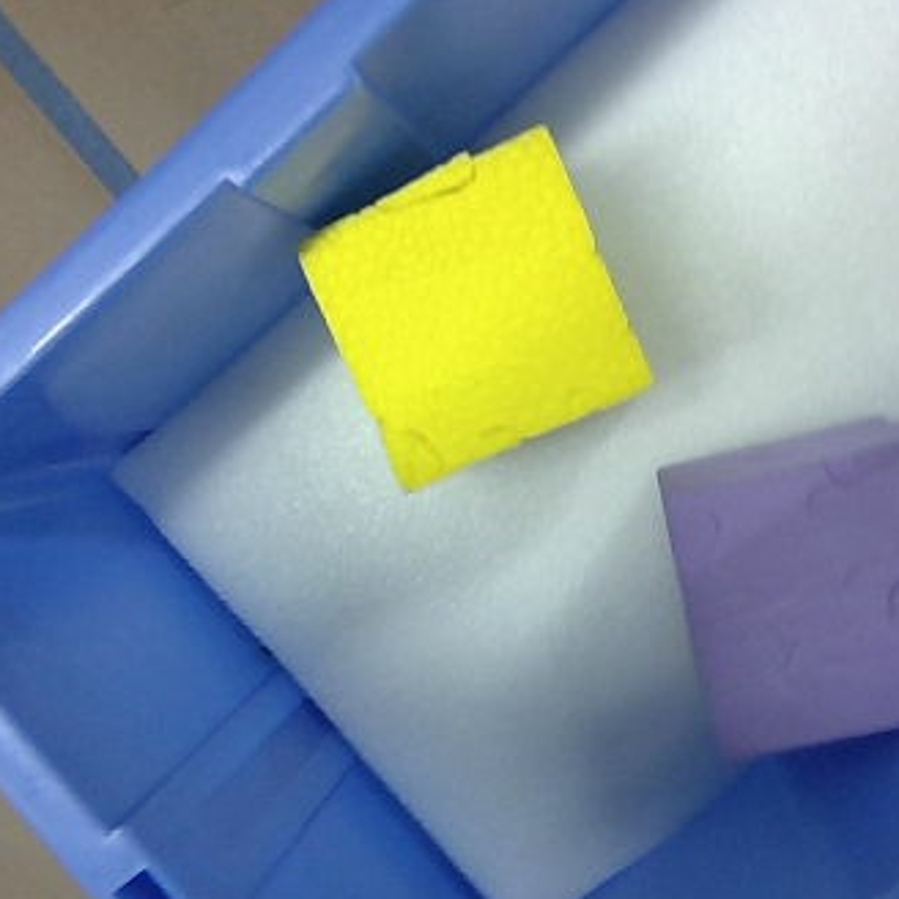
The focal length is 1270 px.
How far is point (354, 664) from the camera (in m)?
0.341
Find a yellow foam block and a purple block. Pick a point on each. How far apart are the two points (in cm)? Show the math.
Yellow foam block: pixel (467, 294), depth: about 27.1 cm
Purple block: pixel (831, 631), depth: about 27.6 cm
Offset in the image plane: about 10.7 cm
Depth offset = 27.6 - 27.1 = 0.5 cm
Total distance = sqrt(offset in the image plane^2 + depth offset^2) = sqrt(10.7^2 + 0.5^2) = 10.7 cm
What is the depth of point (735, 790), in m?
0.334
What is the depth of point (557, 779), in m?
0.342
